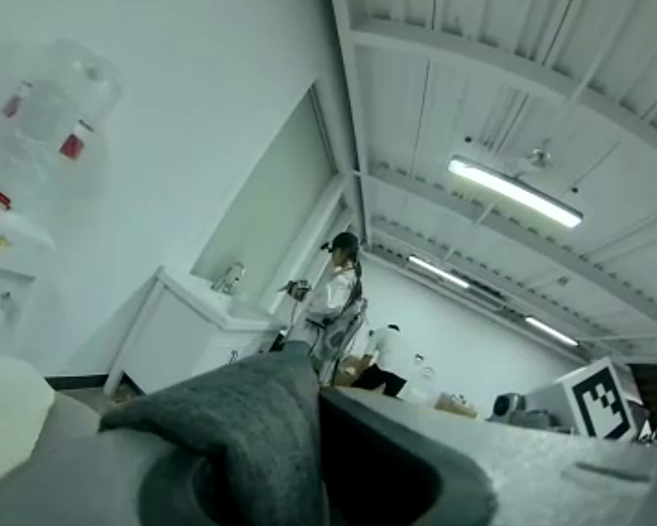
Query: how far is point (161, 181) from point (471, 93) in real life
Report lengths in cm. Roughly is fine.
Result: The distance is about 210 cm.
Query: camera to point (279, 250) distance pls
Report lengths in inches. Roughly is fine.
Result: Looks like 113 in.
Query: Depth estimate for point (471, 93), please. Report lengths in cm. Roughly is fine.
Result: It's 174 cm away.
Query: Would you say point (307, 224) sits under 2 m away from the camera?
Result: no
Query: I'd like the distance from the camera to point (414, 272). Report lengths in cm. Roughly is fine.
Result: 496 cm or so.
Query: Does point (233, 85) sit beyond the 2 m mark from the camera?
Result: no
